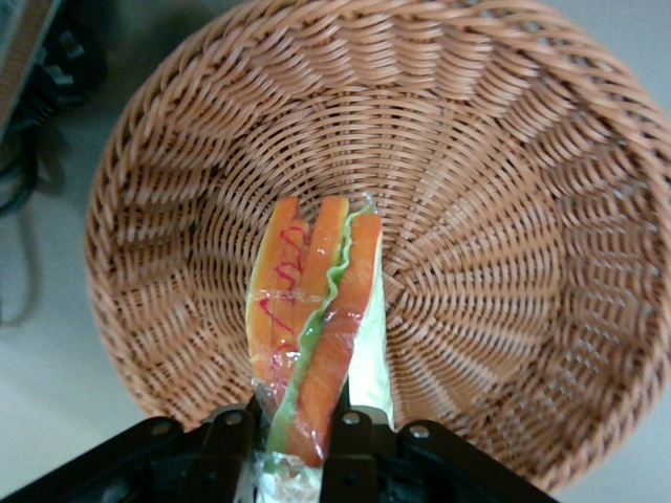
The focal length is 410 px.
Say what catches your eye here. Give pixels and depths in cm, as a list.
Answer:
- sandwich [316,326]: 13.3 cm
- basket [502,210]: 21.8 cm

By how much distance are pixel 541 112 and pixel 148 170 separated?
0.186 m

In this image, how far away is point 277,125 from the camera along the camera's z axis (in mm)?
215

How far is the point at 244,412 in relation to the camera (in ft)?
0.393

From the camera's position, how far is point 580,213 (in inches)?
8.01

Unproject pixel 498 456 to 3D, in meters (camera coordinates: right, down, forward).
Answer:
(0.095, 0.119, 0.240)

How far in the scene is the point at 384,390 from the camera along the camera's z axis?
17.2 centimetres

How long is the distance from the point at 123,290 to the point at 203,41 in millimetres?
133

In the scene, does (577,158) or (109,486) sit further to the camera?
(577,158)

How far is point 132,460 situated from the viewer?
9.8 centimetres

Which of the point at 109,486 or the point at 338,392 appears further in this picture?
the point at 338,392

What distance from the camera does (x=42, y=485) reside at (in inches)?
3.53

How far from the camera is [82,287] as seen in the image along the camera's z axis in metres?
0.275

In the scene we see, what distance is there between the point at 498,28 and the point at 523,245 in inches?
4.45

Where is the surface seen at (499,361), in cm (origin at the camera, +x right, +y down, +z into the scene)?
(9.8, 6.3, 24.7)

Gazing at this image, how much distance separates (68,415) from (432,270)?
30.0 cm

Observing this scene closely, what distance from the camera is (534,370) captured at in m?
0.244

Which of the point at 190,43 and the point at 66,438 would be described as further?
the point at 66,438
